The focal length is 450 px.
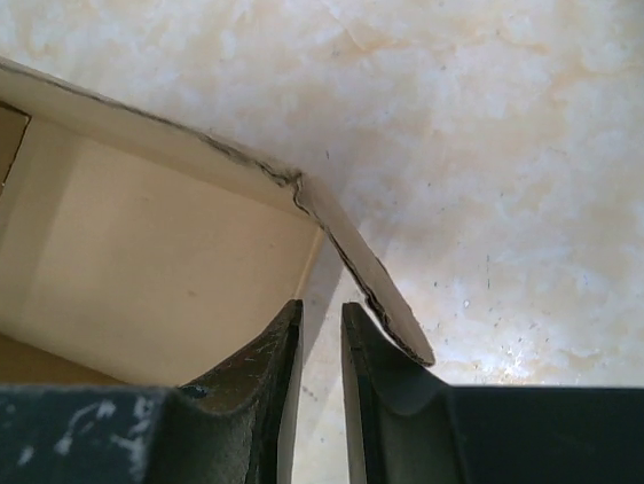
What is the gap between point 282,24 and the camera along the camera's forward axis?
0.379 meters

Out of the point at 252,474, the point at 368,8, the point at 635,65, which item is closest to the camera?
the point at 252,474

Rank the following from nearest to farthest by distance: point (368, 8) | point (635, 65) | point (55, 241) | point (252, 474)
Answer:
point (252, 474) → point (635, 65) → point (368, 8) → point (55, 241)

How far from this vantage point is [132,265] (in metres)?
0.378

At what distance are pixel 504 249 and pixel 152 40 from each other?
35.2cm

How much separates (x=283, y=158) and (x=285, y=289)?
0.107 m

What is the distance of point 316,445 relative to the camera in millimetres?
350

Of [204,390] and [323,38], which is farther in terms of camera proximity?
[323,38]

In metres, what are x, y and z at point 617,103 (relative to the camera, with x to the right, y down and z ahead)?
(0.210, -0.098, 0.314)

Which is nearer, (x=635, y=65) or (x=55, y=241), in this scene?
(x=635, y=65)

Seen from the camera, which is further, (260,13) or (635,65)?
(260,13)

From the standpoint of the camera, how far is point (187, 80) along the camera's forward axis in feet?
1.302

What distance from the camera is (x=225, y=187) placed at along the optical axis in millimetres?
365

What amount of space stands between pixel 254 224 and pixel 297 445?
0.180 meters

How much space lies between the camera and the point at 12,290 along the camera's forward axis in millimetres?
394

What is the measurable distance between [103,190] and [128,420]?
39.4 centimetres

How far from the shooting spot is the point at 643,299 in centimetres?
30.3

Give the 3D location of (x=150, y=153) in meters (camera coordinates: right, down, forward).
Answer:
(-0.139, -0.072, 0.367)

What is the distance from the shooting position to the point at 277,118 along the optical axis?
0.375 metres

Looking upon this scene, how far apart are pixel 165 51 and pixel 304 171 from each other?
17.3 centimetres

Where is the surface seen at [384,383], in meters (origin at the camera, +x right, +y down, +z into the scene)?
(0.011, 0.025, 0.079)

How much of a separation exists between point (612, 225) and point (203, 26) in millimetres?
366

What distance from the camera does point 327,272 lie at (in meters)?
0.357
